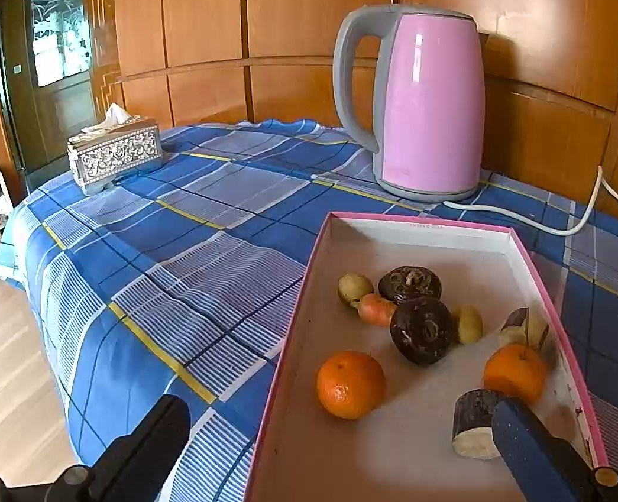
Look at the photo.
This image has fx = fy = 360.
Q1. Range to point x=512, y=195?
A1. about 44.4cm

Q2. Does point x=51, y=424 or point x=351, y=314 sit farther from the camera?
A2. point x=51, y=424

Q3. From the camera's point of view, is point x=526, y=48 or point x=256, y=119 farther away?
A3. point x=256, y=119

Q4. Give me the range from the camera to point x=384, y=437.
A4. about 18.0cm

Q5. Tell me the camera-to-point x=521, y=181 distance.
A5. about 50.2cm

